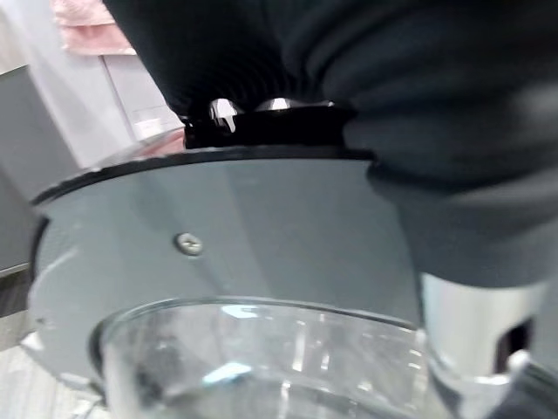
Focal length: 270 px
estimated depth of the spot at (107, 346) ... 14.4 centimetres
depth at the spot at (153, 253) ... 10.8 centimetres
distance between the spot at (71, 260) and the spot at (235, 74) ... 10.8 centimetres
